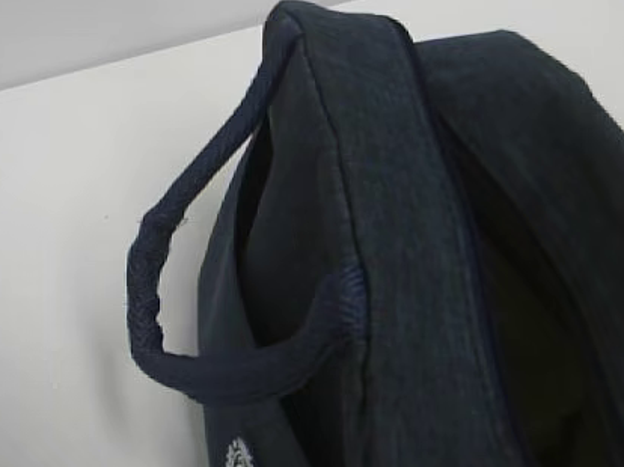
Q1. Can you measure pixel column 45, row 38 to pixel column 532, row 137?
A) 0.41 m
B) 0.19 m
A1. A)

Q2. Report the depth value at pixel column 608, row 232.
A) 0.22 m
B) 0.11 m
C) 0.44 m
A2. A)

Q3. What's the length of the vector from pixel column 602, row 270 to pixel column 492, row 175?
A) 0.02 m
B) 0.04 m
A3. B)

